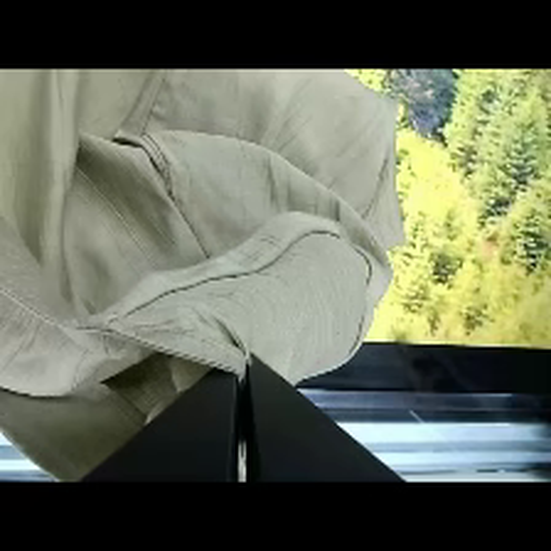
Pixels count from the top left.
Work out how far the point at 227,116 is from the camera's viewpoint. Close to 0.341 metres.
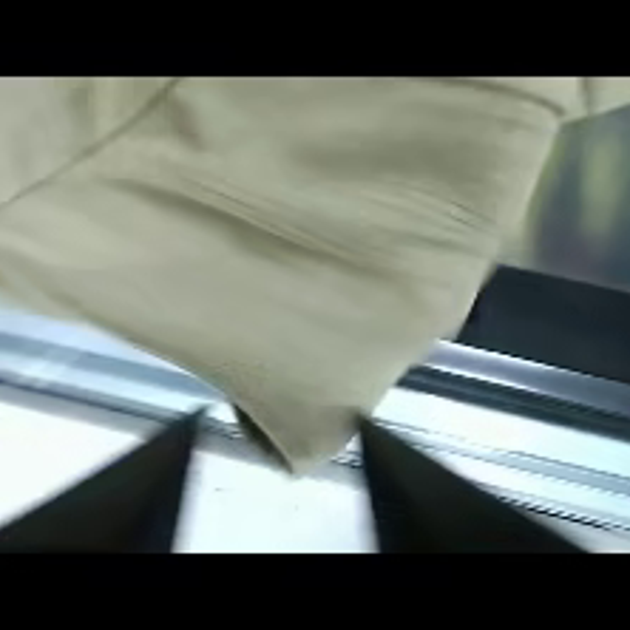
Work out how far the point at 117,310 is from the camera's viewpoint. Close to 0.272 metres.
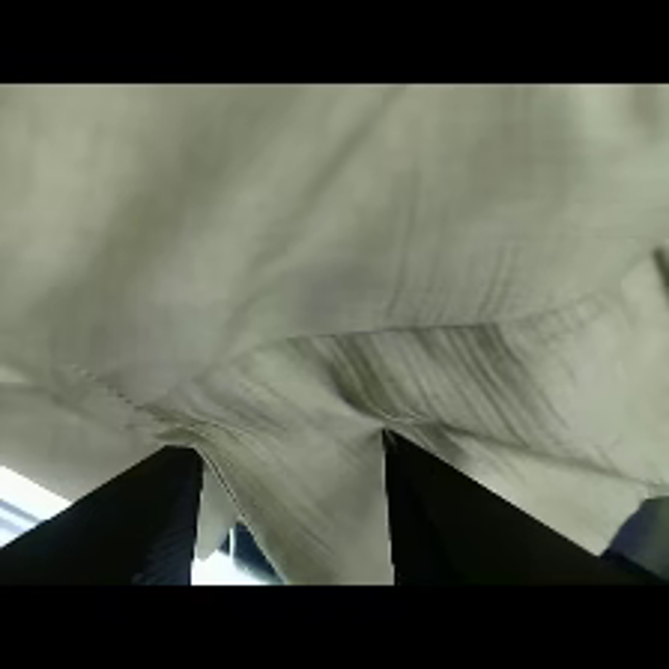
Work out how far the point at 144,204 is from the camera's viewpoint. Close to 0.151 metres.
